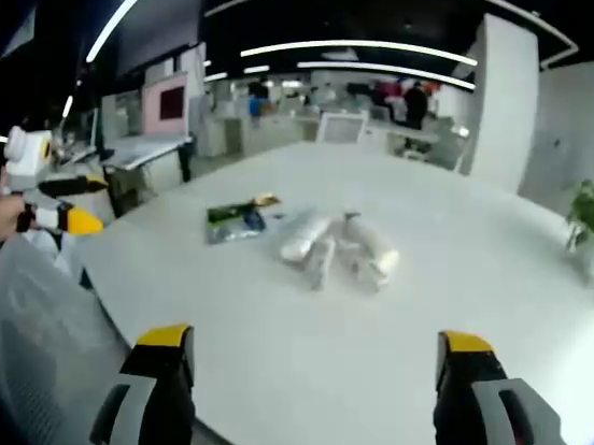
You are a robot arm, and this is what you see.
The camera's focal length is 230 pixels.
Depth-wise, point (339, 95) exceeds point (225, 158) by 0.67 meters.
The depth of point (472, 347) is 0.07 meters.
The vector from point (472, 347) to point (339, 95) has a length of 5.00 meters.
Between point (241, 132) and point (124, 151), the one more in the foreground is point (124, 151).
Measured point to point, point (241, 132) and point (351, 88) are 2.63 meters apart.
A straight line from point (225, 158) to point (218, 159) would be 0.11 meters long.
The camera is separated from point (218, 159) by 3.48 meters.
